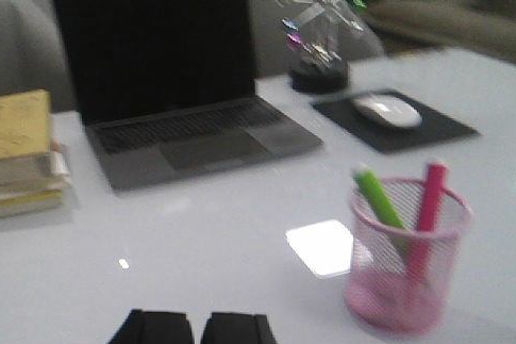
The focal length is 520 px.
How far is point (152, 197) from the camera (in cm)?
63.6
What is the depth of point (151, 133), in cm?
76.9
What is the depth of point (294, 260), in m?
0.520
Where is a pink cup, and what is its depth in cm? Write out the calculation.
Location: (402, 266)
Opposite edges: (374, 327), (419, 180)
Span in the image = √((419 - 374)² + (327 - 180)²) = 154 px
Actual span ≈ 12.8 cm
Distance from the camera = focal length × actual span / span in the image = 520 × 12.8 / 154 = 43.2 cm
